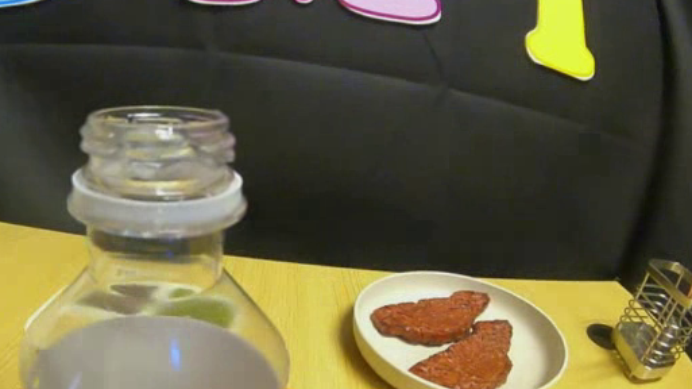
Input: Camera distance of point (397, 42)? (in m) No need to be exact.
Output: 0.54
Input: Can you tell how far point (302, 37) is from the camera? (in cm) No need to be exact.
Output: 52
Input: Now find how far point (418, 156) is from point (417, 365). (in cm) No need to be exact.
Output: 35
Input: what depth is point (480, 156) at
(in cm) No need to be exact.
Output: 61
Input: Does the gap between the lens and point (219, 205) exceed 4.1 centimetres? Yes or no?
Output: Yes
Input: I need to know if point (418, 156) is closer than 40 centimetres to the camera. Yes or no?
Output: No
